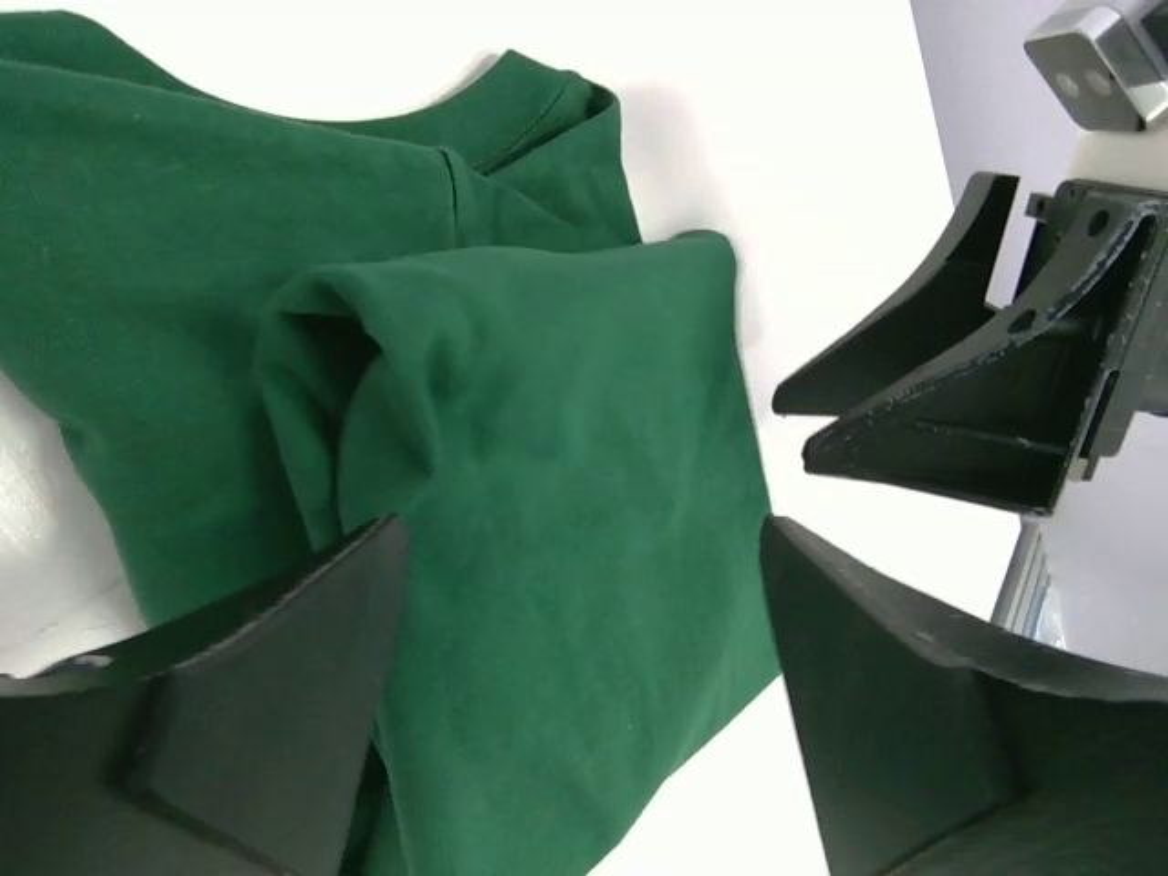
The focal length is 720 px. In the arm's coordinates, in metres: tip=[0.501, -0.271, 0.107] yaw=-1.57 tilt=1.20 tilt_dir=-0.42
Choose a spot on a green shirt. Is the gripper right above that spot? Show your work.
Green shirt: at (550, 457)
Going straight down, the gripper lands at: (474, 538)
Gap right in the picture ≈ 0.025 m
Gap up in the picture ≈ 0.022 m
Picture right, in the arm's axes = (cos(yaw), sin(yaw)) = (cos(-1.57), sin(-1.57)) = (0.001, -1.000)
Picture up, in the arm's axes = (-sin(yaw), cos(yaw)) = (1.000, 0.001)
Move = gap right × picture right + gap up × picture up = 0.025 × (0.001, -1.000) + 0.022 × (1.000, 0.001) = (0.022, -0.025) m
Target = tip + move = (0.501, -0.271) + (0.022, -0.025) = (0.523, -0.296) m
Length of the move = √(0.022² + (-0.025)²) = 0.033 m
Lined up (within 0.02 m)? 0.033 ≥ 0.02, so no
